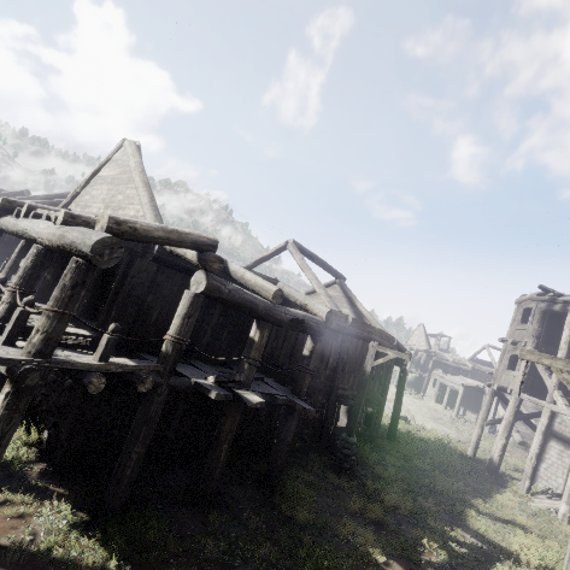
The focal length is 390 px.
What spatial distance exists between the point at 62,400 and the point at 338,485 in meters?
8.53

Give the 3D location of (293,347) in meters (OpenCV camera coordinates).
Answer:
(0.31, 2.30, 14.17)

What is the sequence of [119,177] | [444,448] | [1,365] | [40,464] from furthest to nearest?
[444,448], [119,177], [40,464], [1,365]

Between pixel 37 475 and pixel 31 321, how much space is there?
3.33 m

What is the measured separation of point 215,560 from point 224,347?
5.56 metres

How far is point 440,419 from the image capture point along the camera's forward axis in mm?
32670

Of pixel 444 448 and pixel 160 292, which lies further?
pixel 444 448

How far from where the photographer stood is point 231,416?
9.33 m

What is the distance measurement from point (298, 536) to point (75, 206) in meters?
13.6

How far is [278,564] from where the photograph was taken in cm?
774

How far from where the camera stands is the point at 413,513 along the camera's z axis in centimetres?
1229

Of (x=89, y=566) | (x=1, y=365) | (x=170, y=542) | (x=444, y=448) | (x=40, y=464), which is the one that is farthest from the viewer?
(x=444, y=448)

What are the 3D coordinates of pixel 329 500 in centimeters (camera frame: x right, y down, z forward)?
(129, 624, 1127)

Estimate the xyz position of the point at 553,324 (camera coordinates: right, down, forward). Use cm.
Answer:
(1658, 246, 2373)

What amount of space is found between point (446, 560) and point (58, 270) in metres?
13.7

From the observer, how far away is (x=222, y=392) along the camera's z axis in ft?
26.2

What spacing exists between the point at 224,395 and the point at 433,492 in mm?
11351

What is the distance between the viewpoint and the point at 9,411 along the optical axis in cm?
606

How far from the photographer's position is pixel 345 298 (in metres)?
22.6

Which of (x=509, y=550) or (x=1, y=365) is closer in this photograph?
(x=1, y=365)

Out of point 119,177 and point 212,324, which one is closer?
point 212,324

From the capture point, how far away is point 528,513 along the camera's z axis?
15.6m

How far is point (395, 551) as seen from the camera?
370 inches
